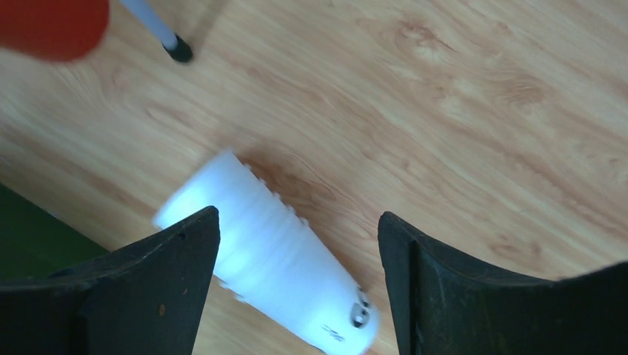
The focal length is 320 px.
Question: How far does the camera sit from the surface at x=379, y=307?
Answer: 33.0 centimeters.

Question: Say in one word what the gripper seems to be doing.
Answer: Grasping

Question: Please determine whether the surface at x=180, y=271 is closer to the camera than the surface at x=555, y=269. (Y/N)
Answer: Y.

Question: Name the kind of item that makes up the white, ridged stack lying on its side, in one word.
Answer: Cups

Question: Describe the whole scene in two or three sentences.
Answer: A stack of white cups lies on its side on a light wood-grain surface, with the two dark fingers of a gripper in front of it at the bottom of the view. A rounded red object and a thin light-coloured rod with a black tip are at the upper left. Part of a dark green object shows at the left edge.

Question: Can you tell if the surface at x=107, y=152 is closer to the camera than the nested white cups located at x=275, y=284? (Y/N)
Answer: N.

